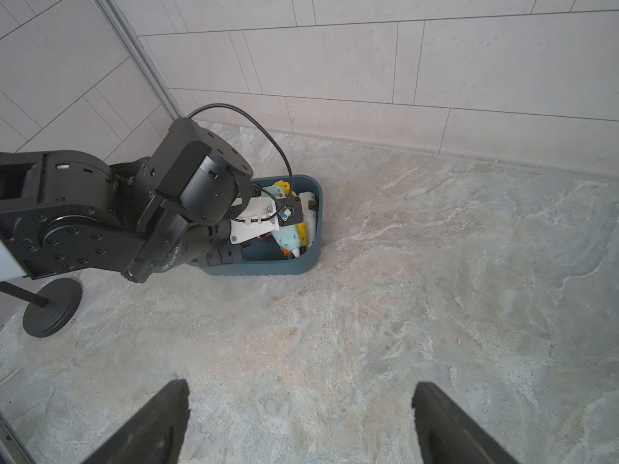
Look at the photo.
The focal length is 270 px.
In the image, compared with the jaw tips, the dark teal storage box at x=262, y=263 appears higher.
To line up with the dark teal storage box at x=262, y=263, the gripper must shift left.
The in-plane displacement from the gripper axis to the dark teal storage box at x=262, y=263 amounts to 6 centimetres left and 13 centimetres down.
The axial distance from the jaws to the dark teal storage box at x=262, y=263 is 29 centimetres.
